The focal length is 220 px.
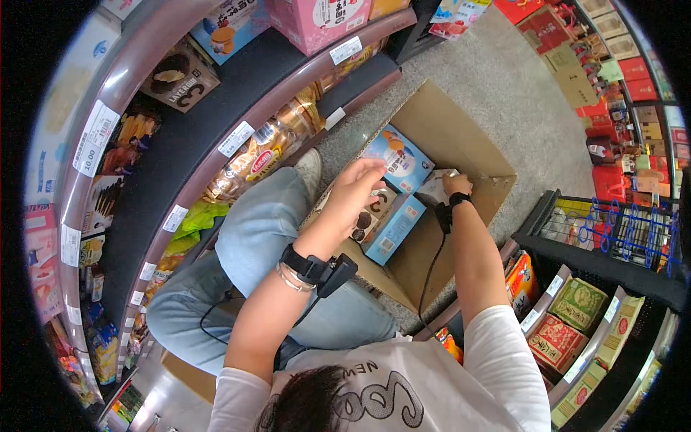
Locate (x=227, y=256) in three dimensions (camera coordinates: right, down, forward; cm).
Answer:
(-19.9, 6.0, 28.7)

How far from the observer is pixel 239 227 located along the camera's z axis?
29.3 cm

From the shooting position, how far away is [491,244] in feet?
1.064

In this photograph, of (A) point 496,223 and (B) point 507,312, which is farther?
(A) point 496,223

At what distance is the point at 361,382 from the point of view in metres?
0.227

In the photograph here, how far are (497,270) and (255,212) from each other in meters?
0.390

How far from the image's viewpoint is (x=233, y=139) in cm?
36.3

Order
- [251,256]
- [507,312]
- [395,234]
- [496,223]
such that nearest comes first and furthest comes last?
[507,312]
[251,256]
[395,234]
[496,223]

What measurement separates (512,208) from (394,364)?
104.1 cm

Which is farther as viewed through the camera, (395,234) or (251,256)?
(395,234)

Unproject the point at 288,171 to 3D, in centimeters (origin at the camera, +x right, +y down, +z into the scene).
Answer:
(-21.2, -13.0, 62.1)

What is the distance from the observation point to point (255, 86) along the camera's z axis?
13.33 inches

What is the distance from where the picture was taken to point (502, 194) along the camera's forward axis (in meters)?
0.440

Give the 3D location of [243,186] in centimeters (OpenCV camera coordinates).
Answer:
(-30.7, -7.8, 51.9)

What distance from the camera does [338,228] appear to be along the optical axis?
268 millimetres

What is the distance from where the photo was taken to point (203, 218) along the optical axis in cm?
50.2

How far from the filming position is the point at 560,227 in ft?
2.330

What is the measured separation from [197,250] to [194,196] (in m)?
0.363

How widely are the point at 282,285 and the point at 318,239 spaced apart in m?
0.077

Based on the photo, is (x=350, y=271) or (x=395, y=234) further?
(x=395, y=234)

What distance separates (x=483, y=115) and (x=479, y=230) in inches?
31.01

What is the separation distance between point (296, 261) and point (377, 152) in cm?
54.5

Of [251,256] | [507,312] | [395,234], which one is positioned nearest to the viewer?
[507,312]
